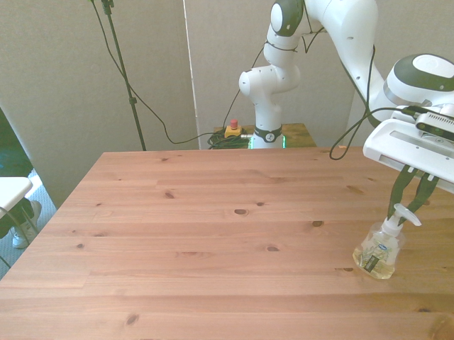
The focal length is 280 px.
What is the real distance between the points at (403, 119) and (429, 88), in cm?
6.7
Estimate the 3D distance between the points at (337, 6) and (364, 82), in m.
0.180
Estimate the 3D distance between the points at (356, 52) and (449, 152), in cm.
31.7
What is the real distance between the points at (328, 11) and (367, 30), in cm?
10.0
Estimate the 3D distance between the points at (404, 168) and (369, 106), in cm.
22.5
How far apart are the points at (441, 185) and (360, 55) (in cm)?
35.4
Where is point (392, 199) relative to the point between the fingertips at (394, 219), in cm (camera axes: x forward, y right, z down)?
0.6, 0.1, -3.2
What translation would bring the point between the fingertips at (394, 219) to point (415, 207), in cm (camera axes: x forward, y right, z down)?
-0.8, 2.8, -2.1
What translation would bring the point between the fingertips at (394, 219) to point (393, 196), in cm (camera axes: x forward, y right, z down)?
0.8, 0.4, -3.6
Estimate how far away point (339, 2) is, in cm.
61.9
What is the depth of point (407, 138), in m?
0.488
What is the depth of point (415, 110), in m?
0.494
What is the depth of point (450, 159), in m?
0.448
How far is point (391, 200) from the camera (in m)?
0.443
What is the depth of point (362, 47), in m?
0.642
